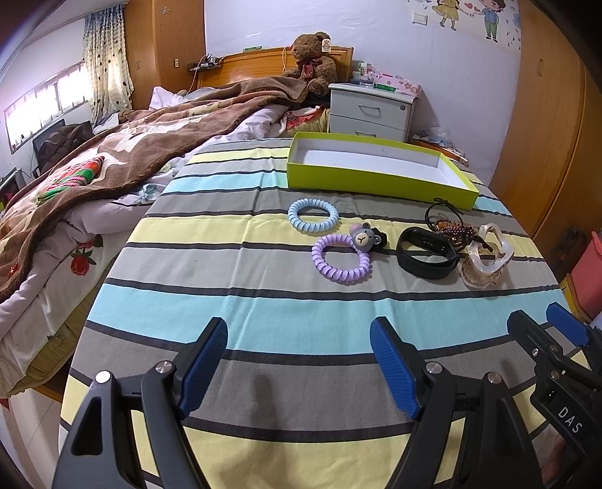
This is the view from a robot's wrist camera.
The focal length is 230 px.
**Question:** Range to the surface at (x=122, y=223), in inches?
**Answer:** 15.7

**Question:** Range to the surface at (x=197, y=174), in inches?
**Answer:** 12.6

**Question:** Range to the surface at (x=252, y=328), in inches?
**Answer:** 6.1

